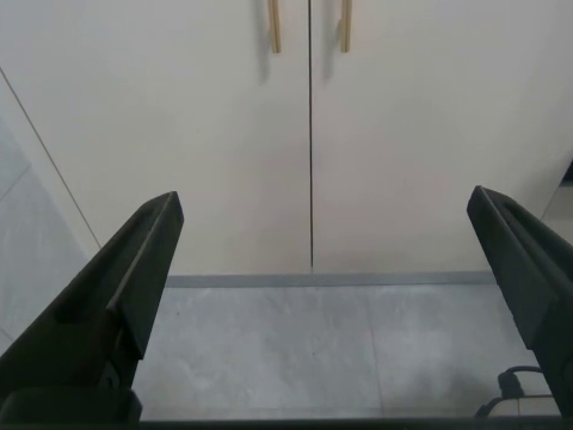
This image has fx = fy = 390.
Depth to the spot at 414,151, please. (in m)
0.564 m.
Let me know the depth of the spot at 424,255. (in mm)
725 mm.
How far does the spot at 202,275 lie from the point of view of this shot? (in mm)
766 mm.
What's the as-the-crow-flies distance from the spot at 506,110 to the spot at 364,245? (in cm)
31.7 cm.
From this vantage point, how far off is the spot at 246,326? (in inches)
31.0 in.
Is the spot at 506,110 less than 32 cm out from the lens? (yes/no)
No.
